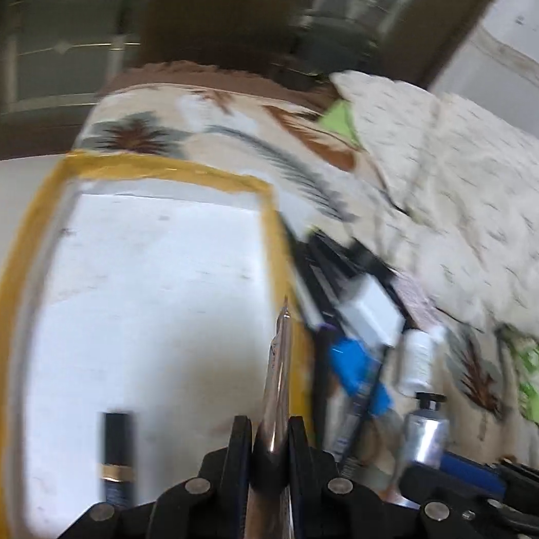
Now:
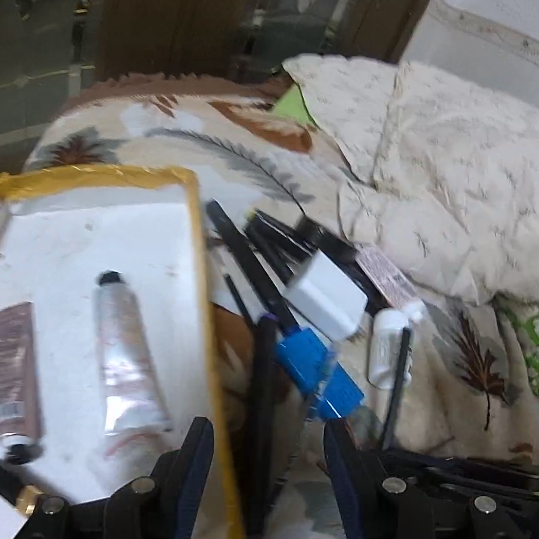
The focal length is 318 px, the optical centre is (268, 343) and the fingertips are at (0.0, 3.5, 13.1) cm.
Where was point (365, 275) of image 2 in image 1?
[397, 297]
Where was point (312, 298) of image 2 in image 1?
[364, 316]
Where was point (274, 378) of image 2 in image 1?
[326, 378]
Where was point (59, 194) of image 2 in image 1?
[133, 181]
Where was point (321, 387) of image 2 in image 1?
[364, 390]
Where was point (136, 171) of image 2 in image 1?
[217, 174]
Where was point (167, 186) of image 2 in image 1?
[243, 193]
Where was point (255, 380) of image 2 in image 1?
[316, 381]
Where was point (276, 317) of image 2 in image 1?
[332, 328]
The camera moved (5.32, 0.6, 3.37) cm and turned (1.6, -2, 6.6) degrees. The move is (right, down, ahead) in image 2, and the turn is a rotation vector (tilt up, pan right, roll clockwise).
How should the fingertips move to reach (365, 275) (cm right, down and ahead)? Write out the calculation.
Match in image 1: (397, 297)
Lens distortion: too large to triangulate
Depth ≈ 27.1 cm
Right of the camera ≈ 8.7 cm
Down from the camera ≈ -6.0 cm
Offset = (right, down, depth) - fingertips = (8.7, -6.0, 27.1) - (0.0, 3.5, 13.1) = (8.7, -9.5, 14.0) cm
Between the fingers? no
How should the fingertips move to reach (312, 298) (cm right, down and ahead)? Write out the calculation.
Match in image 1: (364, 316)
Lens distortion: small
Without the rotation = (364, 316) rotated by (-1.6, 2, -6.6) degrees = (373, 313)
Shift in x = 373 - 312 = 61 px
Pixels from centre = 373 - 268 = 105 px
Depth = (focal length × move right - pixels from centre × move ahead) / shift = (318 × 5.32 - 105 × 3.37) / 61 = (1691.76 - 353.85) / 61 = 1337.91 / 61 = 21.9 cm
Right of the camera = (x - centre x) × depth / focal length = (312 - 268) × 21.9 / 318 = 3.0 cm
Down from the camera = (y - centre y) × depth / focal length = (298 - 343) × 21.9 / 318 = -3.1 cm
Offset = (right, down, depth) - fingertips = (3.0, -3.1, 21.9) - (0.0, 3.5, 13.1) = (3.0, -6.6, 8.8) cm
Between the fingers? no
